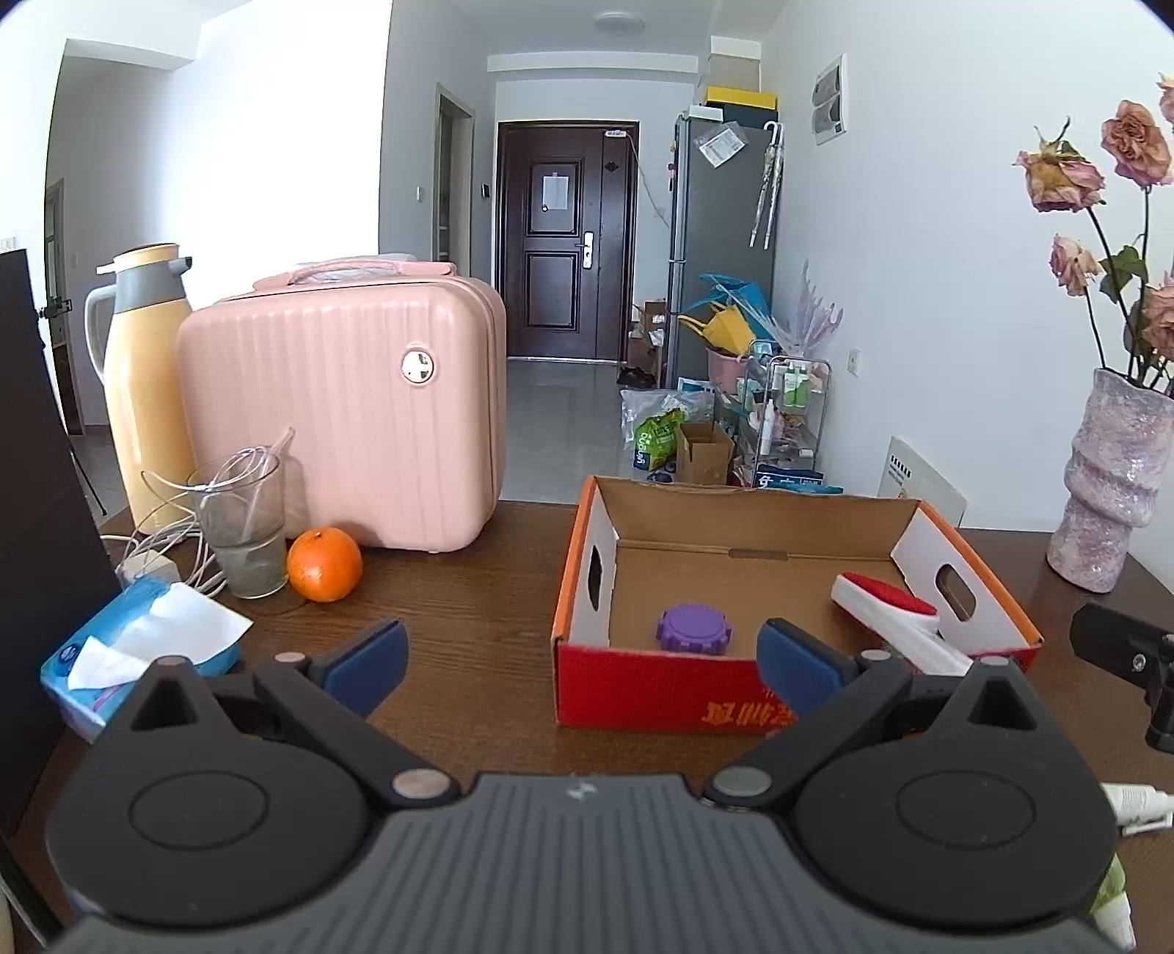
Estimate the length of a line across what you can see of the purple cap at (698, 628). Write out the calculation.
True span ≈ 5.3 cm
Opposite edges: (658, 625), (731, 631)
Span in pixels = √((731 − 658)² + (631 − 625)²) = 73 px
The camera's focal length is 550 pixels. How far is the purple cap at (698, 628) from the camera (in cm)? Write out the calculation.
Distance from the camera = focal length × true span ÷ span in pixels = 550 × 5.3 ÷ 73 = 39.9 cm
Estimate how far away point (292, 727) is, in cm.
7.2
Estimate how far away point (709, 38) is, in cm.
267.0
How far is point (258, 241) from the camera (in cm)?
230.1
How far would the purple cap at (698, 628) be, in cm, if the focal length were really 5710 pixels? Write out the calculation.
Distance from the camera = focal length × true span ÷ span in pixels = 5710 × 5.3 ÷ 73 = 414.6 cm
